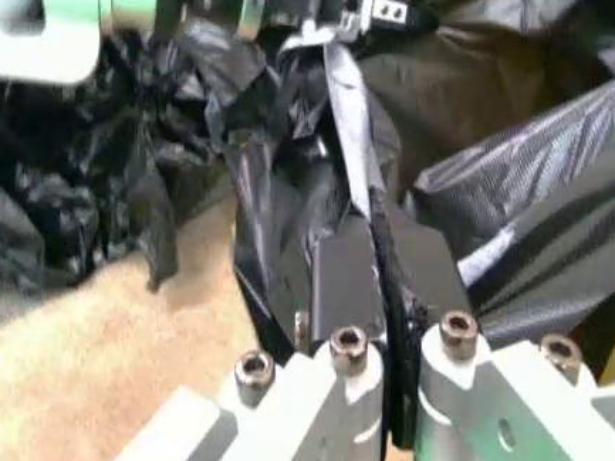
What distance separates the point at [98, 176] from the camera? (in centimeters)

Around 74 cm

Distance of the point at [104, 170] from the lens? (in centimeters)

Around 74 cm

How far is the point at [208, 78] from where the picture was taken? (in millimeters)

Around 758 mm

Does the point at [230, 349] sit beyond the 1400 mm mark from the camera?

Nope

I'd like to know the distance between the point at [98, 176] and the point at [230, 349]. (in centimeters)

Around 32 cm

